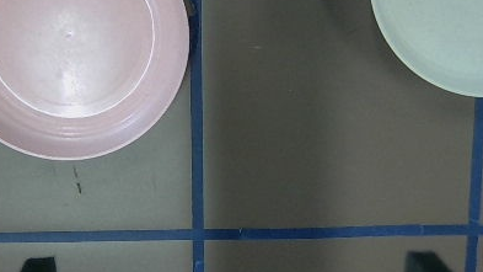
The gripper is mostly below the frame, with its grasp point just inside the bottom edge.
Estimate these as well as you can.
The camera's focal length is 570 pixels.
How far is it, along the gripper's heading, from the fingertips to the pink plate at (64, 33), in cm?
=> Approximately 32.3 centimeters.
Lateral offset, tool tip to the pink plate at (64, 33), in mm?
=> Left by 114 millimeters.
